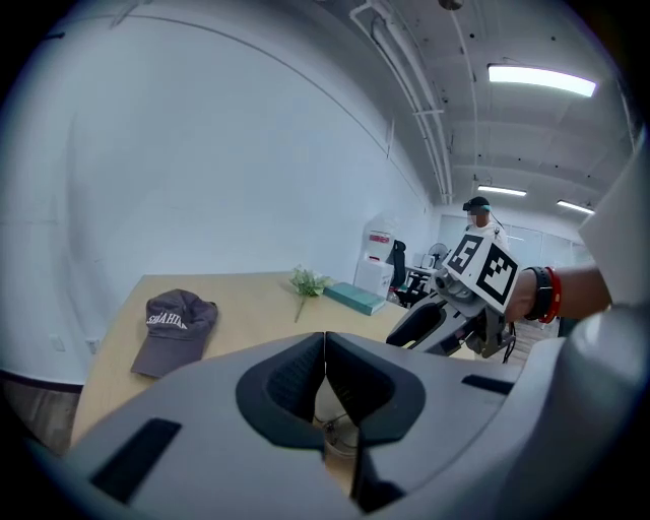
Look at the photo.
Quick one: depth of point <342, 128>?
=> The depth is 119.6 centimeters.
the depth at point <360, 119>?
=> That's 134.1 centimeters.
Depth reading at point <203, 306>?
=> 35.8 centimeters, roughly.
camera to point <203, 199> distance pls
=> The camera is 62.8 centimeters from point <203, 199>.
